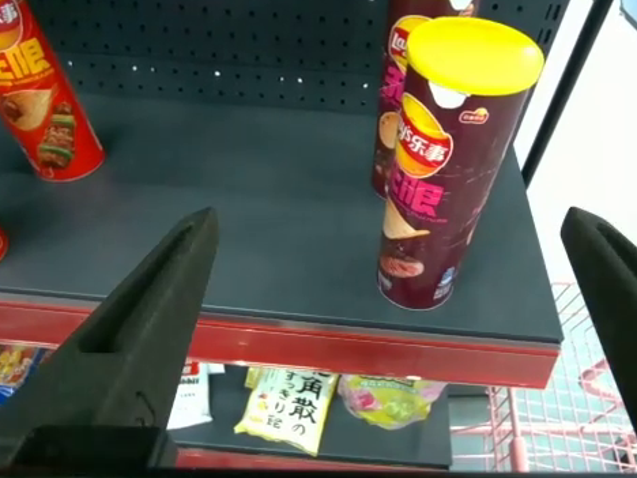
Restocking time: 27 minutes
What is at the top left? It is a red canister of chips.
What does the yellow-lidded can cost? The photo doesn't show its price.
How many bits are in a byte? Eight bits
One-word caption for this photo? Snacks
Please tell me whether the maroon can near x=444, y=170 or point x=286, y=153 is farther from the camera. point x=286, y=153
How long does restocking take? 27 minutes
